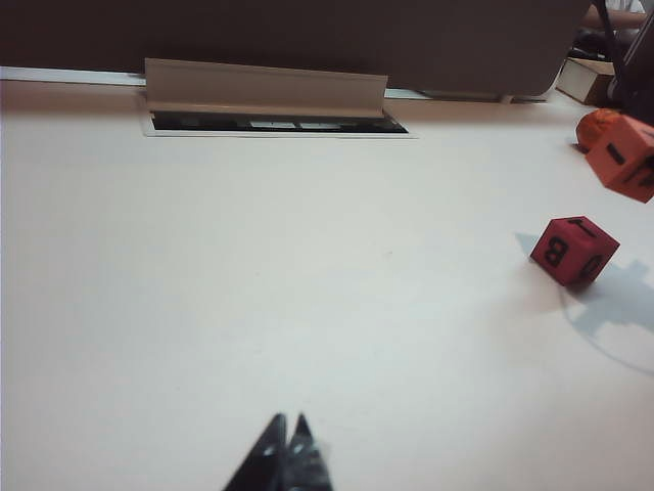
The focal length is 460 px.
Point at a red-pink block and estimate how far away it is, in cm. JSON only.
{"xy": [573, 249], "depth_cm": 46.5}
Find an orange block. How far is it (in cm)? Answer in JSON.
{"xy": [626, 157], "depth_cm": 41.1}
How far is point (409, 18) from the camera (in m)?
0.73
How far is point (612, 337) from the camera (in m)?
0.43
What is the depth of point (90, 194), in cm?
44.5
